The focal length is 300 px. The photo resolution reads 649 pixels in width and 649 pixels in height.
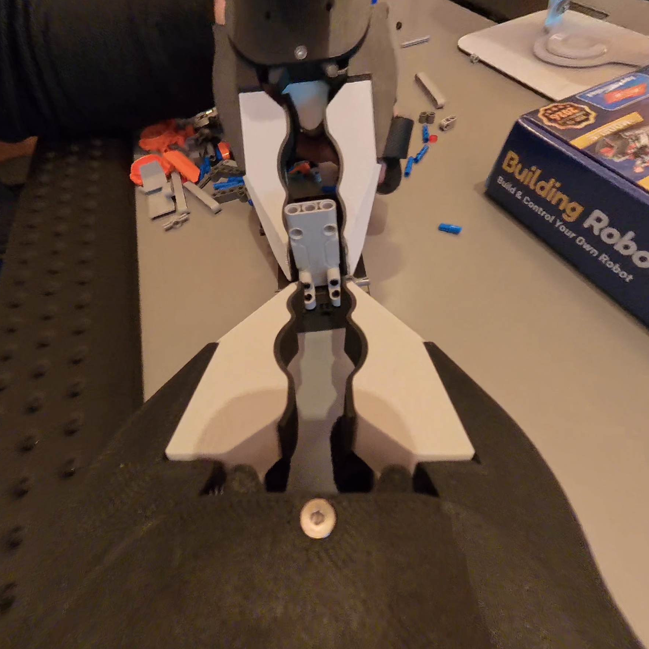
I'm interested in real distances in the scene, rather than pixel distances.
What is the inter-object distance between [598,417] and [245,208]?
0.28 meters

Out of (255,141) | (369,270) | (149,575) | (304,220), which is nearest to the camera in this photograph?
(149,575)

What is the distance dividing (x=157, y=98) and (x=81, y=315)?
0.22 meters

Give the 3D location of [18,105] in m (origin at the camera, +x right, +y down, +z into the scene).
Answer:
(-0.285, -0.205, 0.265)

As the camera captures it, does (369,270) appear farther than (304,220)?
Yes

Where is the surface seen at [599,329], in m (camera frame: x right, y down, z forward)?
(0.164, 0.002, 0.181)

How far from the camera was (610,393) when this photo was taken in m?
0.16

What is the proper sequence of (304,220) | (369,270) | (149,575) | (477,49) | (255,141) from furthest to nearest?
(477,49) → (369,270) → (255,141) → (304,220) → (149,575)

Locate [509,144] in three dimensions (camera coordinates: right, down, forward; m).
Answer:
(0.126, -0.124, 0.199)

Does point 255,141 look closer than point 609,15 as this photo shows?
Yes

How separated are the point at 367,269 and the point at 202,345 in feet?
0.42

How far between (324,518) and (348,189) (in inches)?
6.04

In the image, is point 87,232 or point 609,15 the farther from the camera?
point 609,15

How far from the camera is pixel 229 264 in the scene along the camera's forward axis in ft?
0.77

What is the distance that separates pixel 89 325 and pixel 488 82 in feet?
1.47

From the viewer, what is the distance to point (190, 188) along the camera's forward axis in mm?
272

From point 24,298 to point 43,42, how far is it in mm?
225

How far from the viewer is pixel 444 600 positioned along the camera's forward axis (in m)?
0.04

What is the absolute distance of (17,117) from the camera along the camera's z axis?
0.895 feet

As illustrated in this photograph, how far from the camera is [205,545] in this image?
4.8cm

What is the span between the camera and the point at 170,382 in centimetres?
7.9

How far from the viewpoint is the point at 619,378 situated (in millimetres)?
167

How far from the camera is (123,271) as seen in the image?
22.6 cm
